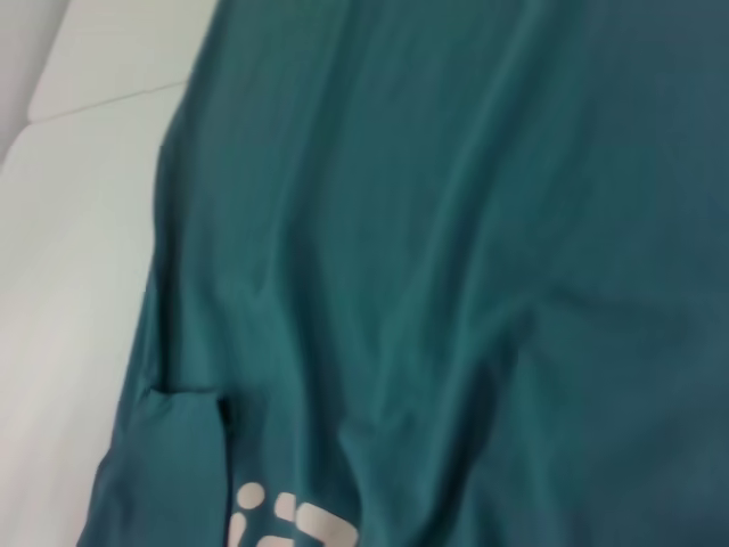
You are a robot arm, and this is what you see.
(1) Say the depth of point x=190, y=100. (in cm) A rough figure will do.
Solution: 52 centimetres.
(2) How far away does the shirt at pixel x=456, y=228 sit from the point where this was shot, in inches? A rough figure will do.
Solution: 13 inches.
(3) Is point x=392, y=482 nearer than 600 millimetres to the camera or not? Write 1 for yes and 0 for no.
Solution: 1
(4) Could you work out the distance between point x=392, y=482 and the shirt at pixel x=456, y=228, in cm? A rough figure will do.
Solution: 12 centimetres.
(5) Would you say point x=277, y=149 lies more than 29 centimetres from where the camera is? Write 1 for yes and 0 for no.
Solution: 1
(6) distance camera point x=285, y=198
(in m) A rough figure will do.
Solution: 0.41 metres.
